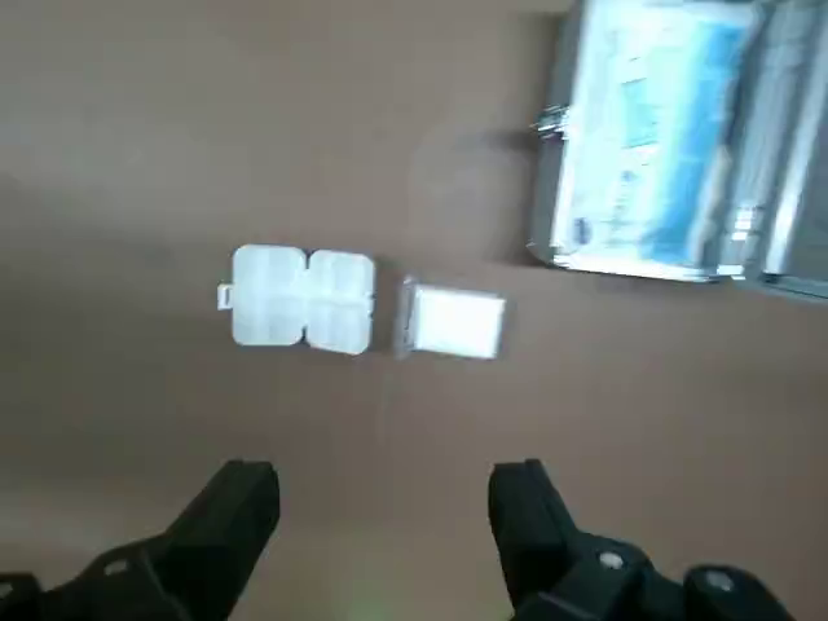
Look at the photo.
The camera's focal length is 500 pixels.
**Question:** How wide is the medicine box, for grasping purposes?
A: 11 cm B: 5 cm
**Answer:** A

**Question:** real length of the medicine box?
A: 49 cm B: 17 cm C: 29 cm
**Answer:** B

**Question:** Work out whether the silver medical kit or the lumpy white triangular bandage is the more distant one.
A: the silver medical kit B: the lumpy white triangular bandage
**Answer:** B

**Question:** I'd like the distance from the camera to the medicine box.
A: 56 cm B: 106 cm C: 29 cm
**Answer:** A

